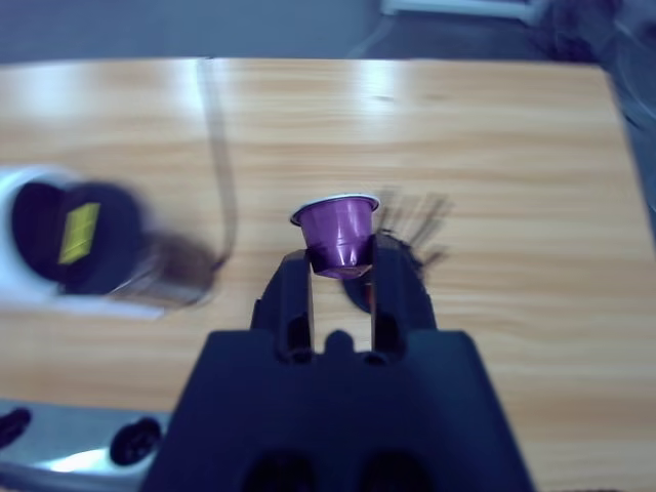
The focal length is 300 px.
Input: How far into the scene is the point at (x=637, y=182), counting from the camera (centimeters)? Return JSON.
Output: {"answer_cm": 45.6}
Input: Kindly provide the distance between the point at (x=339, y=26) and the purple capsule near (x=337, y=236). (in centimeters) Return JSON.
Output: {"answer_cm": 179.2}
Input: For this image, determine the depth of the purple capsule near (x=337, y=236). (in centimeters) Return JSON.
Output: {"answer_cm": 11.7}
Input: Can you tell how far the point at (x=499, y=54) is from the camera (centimeters)? Return JSON.
Output: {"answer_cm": 143.9}
Input: Find the real distance, not the image one, between the point at (x=85, y=107) and the point at (x=499, y=54). (in centimeters) Return JSON.
Output: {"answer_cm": 169.4}
Input: Depth order question: does the point at (x=170, y=132) come after the point at (x=339, y=26) going away from the camera? Return JSON.
Output: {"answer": false}
Input: Depth of the point at (x=85, y=107) from the viewer (centimeters)? Return JSON.
Output: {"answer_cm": 47.4}
